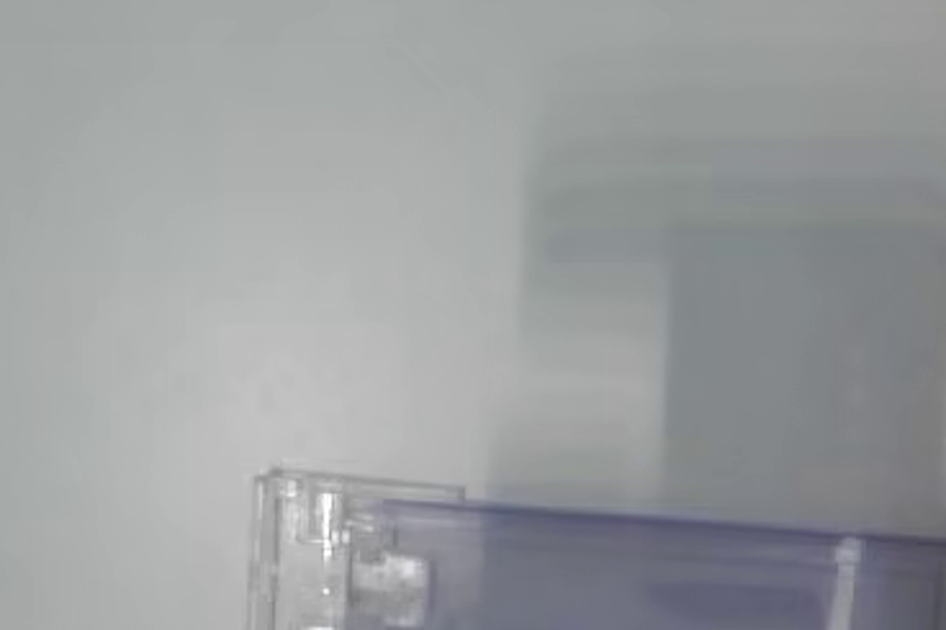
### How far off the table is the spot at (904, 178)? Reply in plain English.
The spot at (904, 178) is 0.0 inches above the table.

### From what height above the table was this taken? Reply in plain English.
The lens's height over the table is 9.0 inches.

